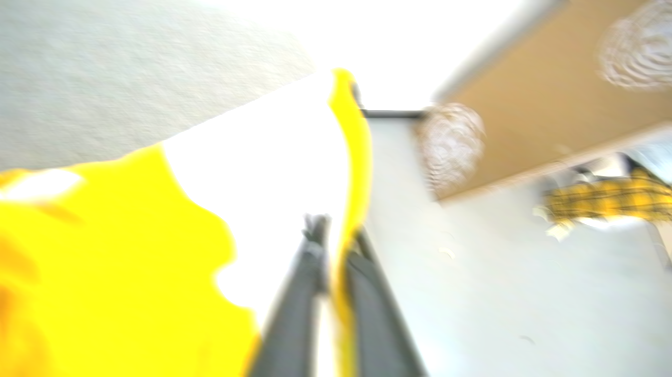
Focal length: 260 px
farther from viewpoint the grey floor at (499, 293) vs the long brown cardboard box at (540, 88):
The grey floor
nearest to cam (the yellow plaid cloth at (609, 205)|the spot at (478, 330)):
The spot at (478, 330)
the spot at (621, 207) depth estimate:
28 in
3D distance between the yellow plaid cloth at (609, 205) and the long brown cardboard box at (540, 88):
23 in
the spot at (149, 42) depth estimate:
9 in
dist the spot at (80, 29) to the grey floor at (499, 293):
36 in
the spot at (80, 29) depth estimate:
8 in
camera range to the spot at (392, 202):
26 in
